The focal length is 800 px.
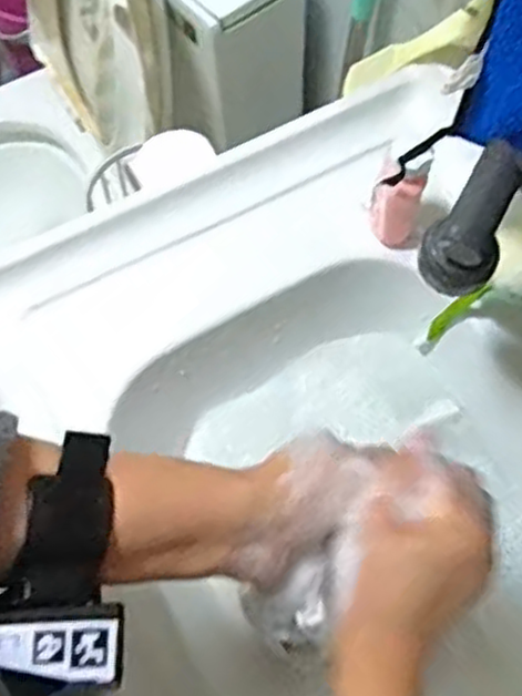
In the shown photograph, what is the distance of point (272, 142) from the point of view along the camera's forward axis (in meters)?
0.642

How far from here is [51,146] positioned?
1263mm

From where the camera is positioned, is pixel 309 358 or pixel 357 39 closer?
pixel 309 358

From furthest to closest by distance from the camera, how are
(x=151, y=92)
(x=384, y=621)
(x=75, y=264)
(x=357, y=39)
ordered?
(x=151, y=92)
(x=357, y=39)
(x=75, y=264)
(x=384, y=621)

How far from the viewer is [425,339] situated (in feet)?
2.176

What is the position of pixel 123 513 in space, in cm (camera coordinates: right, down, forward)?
(-6.0, 7.2, 36.4)

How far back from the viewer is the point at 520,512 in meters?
0.635

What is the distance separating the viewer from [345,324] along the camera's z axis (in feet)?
2.199

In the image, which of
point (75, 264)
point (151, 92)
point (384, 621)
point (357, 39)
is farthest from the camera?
point (151, 92)

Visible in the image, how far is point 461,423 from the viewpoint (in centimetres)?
66.0

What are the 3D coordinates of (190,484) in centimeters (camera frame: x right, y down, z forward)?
(-3.3, 6.3, 38.3)

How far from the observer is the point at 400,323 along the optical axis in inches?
26.28

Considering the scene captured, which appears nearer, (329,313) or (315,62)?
(329,313)

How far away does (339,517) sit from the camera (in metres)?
0.402

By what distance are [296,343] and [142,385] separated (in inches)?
5.31

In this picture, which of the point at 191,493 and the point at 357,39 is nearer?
the point at 191,493

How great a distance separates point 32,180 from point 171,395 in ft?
2.525

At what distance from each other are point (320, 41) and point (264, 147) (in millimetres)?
306

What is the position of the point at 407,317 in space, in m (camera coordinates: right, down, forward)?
(0.123, -0.026, 0.664)

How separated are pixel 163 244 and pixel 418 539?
1.094 feet

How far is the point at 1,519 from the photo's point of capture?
342 millimetres

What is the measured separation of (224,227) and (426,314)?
0.595ft

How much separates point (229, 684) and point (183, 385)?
0.709ft
